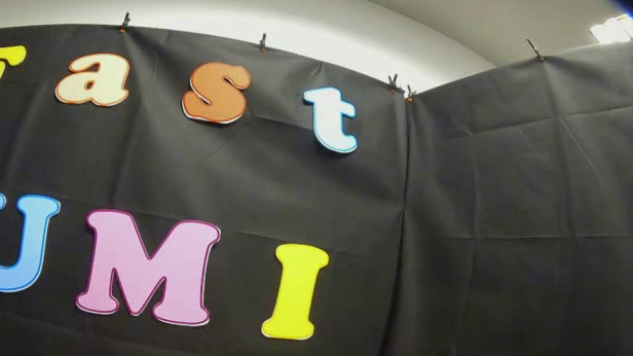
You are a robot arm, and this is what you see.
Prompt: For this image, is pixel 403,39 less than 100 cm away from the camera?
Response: nope

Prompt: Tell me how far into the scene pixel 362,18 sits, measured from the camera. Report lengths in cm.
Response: Roughly 181.3 cm.

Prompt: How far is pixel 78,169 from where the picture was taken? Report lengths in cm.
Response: Estimated at 73.5 cm.

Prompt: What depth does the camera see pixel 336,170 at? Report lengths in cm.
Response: I'd say 111.8 cm.

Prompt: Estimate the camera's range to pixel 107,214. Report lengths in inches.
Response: About 28.8 in.

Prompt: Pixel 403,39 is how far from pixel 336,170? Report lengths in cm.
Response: About 134.8 cm, straight-line.

